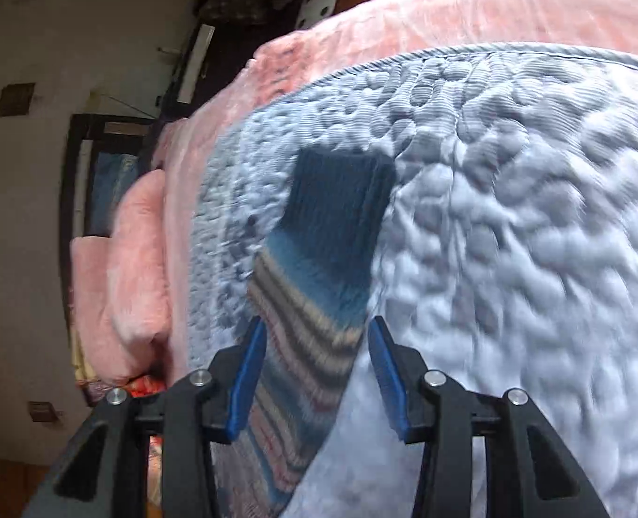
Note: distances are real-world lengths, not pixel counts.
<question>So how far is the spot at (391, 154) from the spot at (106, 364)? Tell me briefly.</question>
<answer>Looks like 118.3 centimeters.</answer>
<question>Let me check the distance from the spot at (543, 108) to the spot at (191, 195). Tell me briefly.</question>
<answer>About 58.9 centimeters, straight-line.</answer>
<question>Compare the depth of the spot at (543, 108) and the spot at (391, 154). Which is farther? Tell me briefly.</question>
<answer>The spot at (391, 154) is the more distant one.</answer>
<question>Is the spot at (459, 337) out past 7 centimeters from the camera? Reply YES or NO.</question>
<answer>YES.</answer>
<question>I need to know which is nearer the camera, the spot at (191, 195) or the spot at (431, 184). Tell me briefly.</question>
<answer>I'd say the spot at (431, 184).</answer>
